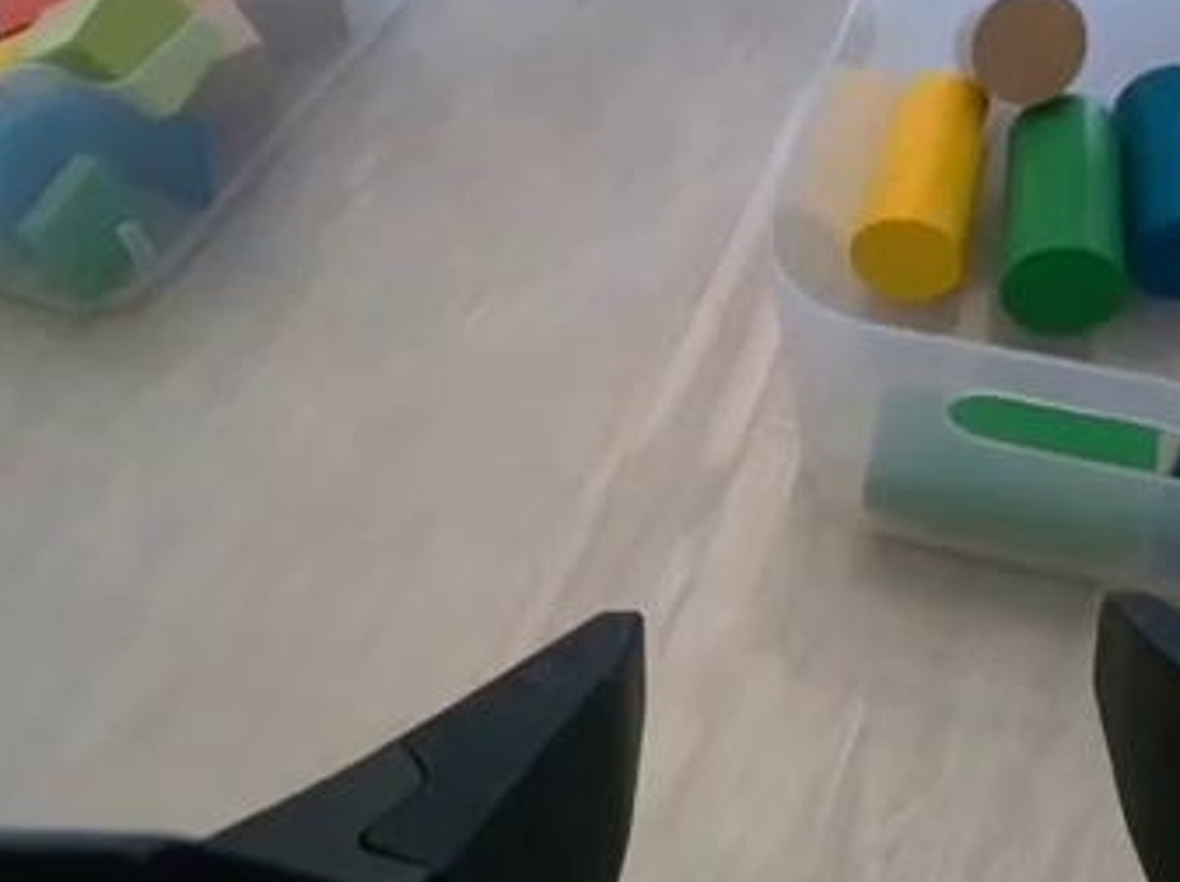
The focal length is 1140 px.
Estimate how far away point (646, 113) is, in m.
0.359
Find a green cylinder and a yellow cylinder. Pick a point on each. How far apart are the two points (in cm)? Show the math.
Green cylinder: pixel (1062, 288), depth ≈ 28.0 cm
Yellow cylinder: pixel (908, 239), depth ≈ 28.8 cm
Offset in the image plane ≈ 3.9 cm
Depth offset = 28.8 − 28.0 = 0.8 cm
Distance = √(offset in the image plane² + depth offset²) = √(3.9² + 0.8²) = 4.0 cm
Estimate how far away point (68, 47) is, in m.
0.288
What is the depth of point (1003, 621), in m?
0.256
